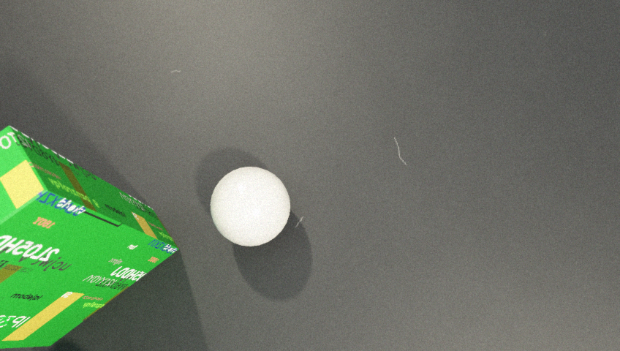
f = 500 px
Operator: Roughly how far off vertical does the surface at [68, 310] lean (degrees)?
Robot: 0
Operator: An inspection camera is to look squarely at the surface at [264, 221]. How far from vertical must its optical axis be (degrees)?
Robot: 49
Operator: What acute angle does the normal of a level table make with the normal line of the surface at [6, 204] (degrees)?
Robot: 0
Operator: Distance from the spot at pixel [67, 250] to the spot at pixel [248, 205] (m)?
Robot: 0.08
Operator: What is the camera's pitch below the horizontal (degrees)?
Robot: 72
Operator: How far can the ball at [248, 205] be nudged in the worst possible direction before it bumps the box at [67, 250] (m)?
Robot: 0.03
